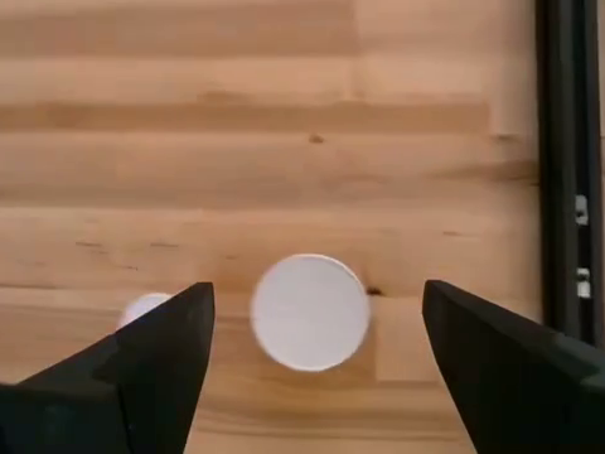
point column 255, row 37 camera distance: 9 in
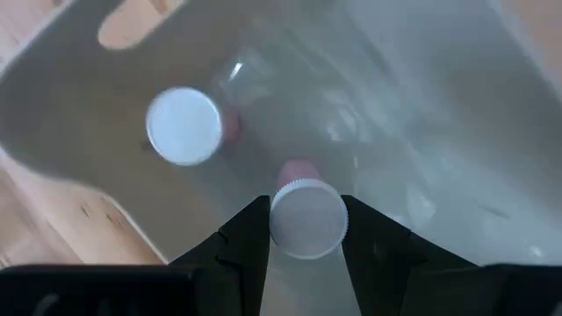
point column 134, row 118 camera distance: 6 in
